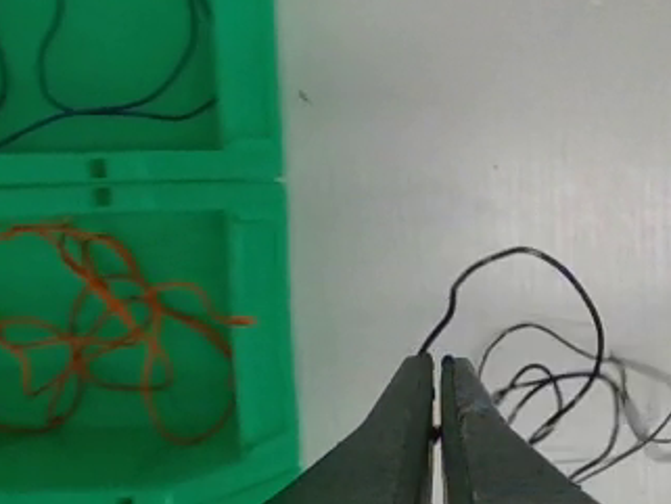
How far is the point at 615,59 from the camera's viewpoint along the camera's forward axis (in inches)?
13.67

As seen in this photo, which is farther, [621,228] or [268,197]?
[621,228]

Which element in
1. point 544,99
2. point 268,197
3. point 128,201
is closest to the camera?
point 128,201

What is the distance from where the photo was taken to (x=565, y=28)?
34.9cm

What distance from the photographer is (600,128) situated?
0.350m

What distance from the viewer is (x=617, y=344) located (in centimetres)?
35.7

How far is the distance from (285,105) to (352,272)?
78 mm

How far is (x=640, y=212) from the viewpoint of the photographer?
1.152ft

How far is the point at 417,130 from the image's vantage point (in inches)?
14.13

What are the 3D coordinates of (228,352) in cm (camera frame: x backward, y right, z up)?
(-36.6, -4.5, -4.4)

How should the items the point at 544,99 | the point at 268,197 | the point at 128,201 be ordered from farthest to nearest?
the point at 544,99, the point at 268,197, the point at 128,201

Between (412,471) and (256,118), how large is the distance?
9.89 inches

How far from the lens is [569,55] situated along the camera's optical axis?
34.9 centimetres

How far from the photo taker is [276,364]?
33.6 cm

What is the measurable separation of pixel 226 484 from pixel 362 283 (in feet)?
0.340

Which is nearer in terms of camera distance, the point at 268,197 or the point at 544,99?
the point at 268,197

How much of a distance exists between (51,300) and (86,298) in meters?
0.016

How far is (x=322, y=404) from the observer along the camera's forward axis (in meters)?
0.372

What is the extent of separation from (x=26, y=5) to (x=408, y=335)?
216 mm

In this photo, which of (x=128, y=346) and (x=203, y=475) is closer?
(x=203, y=475)

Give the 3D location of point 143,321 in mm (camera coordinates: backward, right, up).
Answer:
(-371, -83, -30)

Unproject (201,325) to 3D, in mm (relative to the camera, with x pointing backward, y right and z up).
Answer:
(-367, -57, -32)

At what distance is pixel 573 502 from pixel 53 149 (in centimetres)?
33.5
